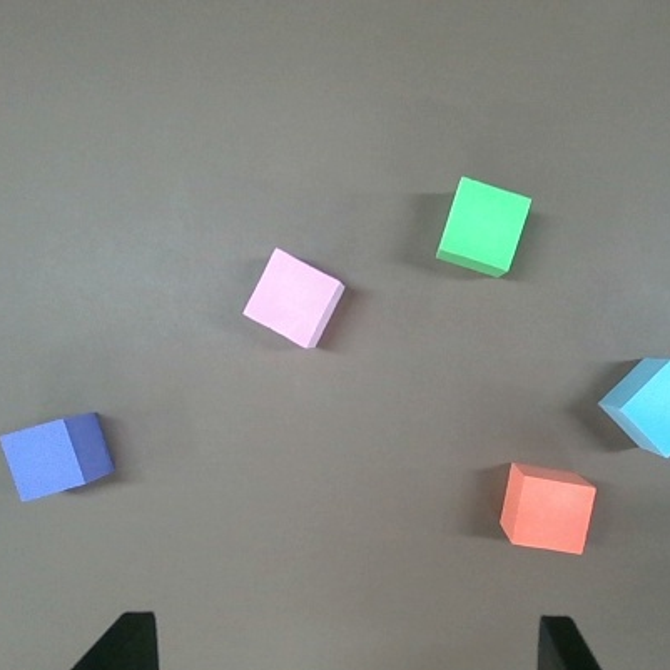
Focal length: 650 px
Which vertical rule-of-thirds line is the green block near column 488, row 216 nearer to: left or right? Format: JSON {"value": "right"}
Which side of the green block near column 488, row 216 is its far side from the gripper, left or right, as the camera sees it? Format: JSON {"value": "right"}
In a right-to-left scan of the image, is the blue cube near column 659, row 405 met before or after the midpoint? Format: JSON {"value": "before"}
If the image were flipped top-to-bottom, would the pink cube near column 294, row 296 lie to the right or left of the orange block near column 547, row 508? Format: JSON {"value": "left"}
Tap the pink cube near column 294, row 296 on its left side, camera view. Does the pink cube near column 294, row 296 end up farther or closer, relative to the orange block near column 547, row 508? Format: JSON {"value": "closer"}
If the picture were flipped upside down, would the orange block near column 547, row 508 be below the green block near column 488, row 216? Format: JSON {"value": "no"}
